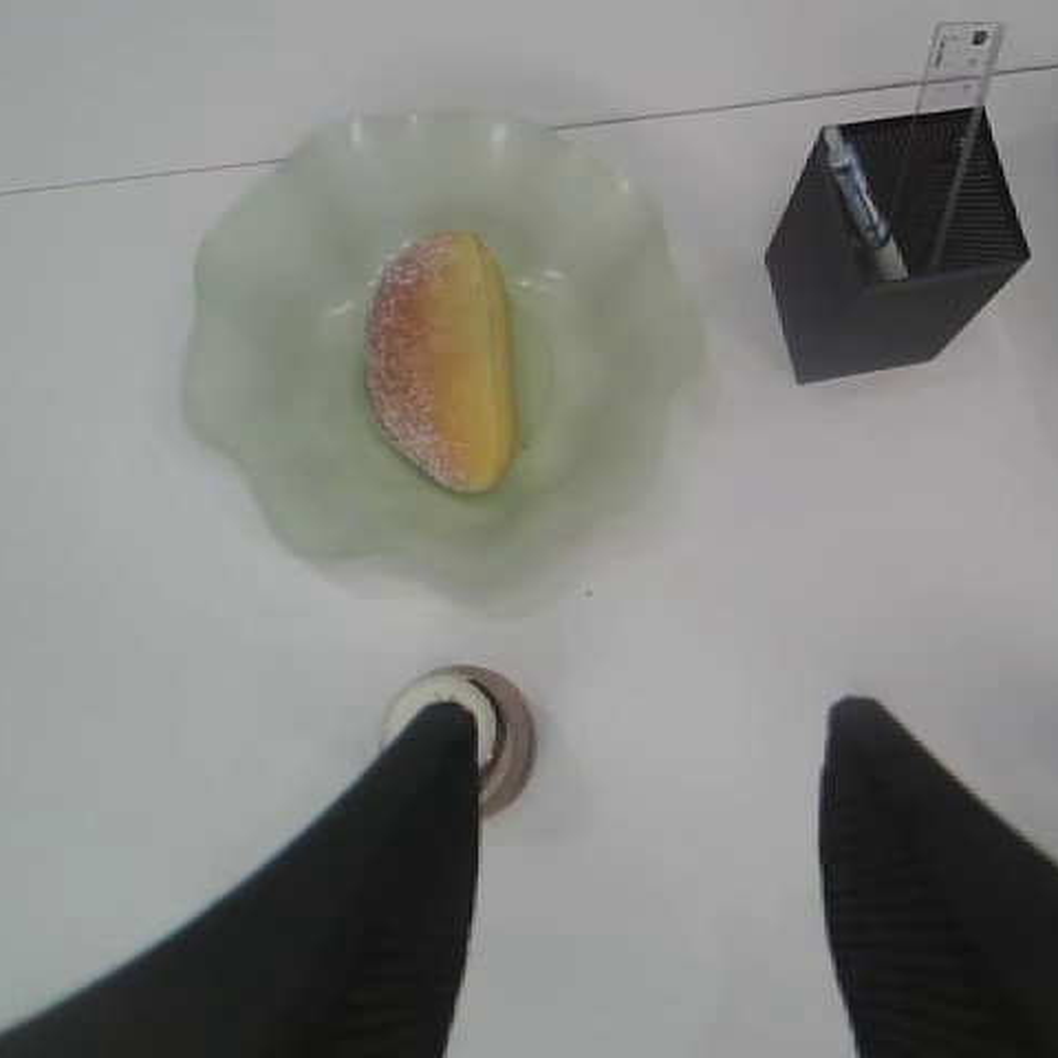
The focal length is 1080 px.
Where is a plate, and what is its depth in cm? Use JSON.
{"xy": [256, 298], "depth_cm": 47.8}
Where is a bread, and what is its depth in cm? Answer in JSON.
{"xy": [446, 360], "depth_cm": 45.0}
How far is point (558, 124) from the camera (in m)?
0.559
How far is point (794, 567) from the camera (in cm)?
50.5
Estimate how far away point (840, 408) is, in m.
0.529
